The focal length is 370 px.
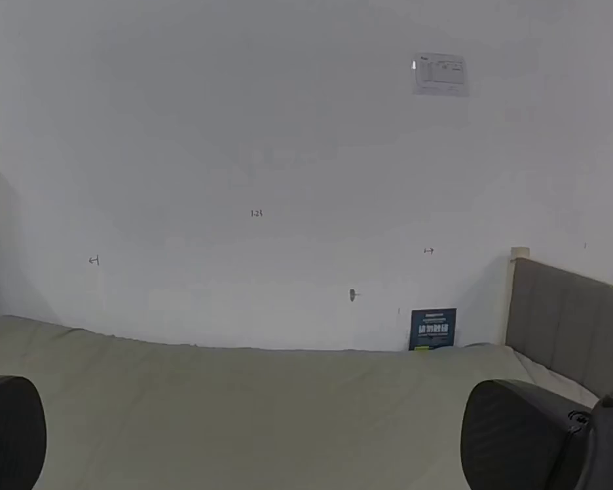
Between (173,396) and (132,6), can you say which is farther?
(132,6)

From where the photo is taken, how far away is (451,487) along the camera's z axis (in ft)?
1.86

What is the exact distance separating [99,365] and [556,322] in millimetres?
1349

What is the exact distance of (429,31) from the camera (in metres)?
1.21

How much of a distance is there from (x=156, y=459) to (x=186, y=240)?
0.81m

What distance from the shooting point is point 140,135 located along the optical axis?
1.23m

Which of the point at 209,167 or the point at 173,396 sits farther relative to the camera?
the point at 209,167

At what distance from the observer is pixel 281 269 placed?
129.7 centimetres

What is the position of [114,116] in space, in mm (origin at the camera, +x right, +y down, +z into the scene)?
(-722, -485, 1221)

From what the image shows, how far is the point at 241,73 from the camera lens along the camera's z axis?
3.988ft

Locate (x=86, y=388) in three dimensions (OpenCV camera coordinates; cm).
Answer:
(-56.4, 40.0, 82.7)

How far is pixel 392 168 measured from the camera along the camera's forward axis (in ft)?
4.16

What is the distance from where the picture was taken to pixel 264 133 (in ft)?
4.08

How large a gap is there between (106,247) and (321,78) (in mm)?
1023

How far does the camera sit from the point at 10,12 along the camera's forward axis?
1.14m

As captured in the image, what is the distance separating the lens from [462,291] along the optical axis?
4.323 ft

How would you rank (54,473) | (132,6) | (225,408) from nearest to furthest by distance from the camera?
(54,473) < (225,408) < (132,6)

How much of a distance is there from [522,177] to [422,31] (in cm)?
66.3

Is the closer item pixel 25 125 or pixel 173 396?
pixel 173 396

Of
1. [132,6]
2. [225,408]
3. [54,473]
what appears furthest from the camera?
[132,6]

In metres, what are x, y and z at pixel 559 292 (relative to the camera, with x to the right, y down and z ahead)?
(0.739, 0.154, 0.932)

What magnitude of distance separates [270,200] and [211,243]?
0.851 feet

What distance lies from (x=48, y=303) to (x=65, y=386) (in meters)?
0.67
